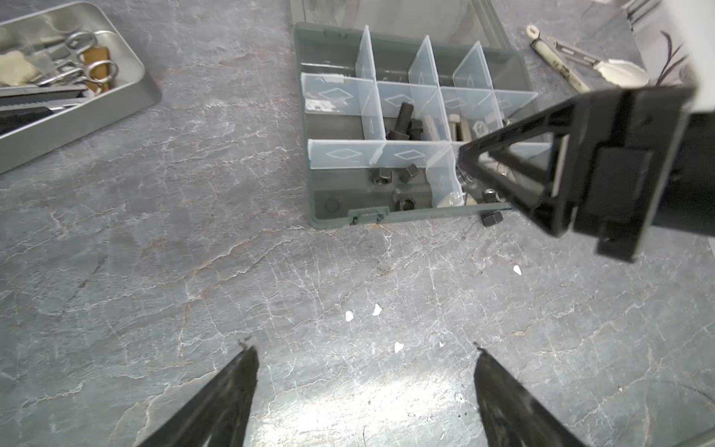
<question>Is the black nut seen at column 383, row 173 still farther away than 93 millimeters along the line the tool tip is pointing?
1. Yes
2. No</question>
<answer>1</answer>
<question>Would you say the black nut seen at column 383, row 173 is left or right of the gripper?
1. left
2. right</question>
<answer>2</answer>
